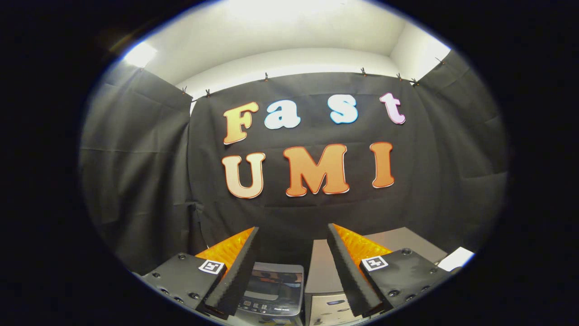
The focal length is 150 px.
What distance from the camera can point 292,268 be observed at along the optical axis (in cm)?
54.9

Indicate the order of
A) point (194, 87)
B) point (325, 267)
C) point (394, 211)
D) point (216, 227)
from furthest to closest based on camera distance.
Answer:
point (194, 87), point (216, 227), point (394, 211), point (325, 267)

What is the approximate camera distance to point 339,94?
3.029 feet

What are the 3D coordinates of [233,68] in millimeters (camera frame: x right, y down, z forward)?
(-828, -1582, 1443)

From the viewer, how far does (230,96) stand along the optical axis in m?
1.071

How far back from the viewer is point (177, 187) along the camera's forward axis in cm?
80.0

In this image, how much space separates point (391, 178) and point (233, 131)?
3.804 ft

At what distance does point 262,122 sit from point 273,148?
0.242 m

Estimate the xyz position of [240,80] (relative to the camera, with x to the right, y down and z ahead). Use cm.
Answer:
(-51.4, -97.6, 112.5)

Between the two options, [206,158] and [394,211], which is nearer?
[394,211]

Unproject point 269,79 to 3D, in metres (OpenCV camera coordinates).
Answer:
(-0.213, -0.889, 1.045)

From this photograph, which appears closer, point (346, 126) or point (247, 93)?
point (346, 126)

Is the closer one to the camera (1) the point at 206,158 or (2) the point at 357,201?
(2) the point at 357,201

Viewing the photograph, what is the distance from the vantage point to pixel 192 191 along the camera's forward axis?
88.7 cm

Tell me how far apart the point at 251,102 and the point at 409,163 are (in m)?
1.277

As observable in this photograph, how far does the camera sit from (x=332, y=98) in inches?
36.51

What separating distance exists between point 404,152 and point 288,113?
864mm

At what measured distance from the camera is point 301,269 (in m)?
0.545

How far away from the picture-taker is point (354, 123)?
34.55 inches

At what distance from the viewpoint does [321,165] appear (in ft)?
2.880

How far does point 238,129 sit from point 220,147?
204 millimetres

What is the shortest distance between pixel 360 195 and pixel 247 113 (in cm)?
102.3

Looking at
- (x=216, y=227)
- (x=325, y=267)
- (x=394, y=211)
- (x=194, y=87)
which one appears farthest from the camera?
(x=194, y=87)
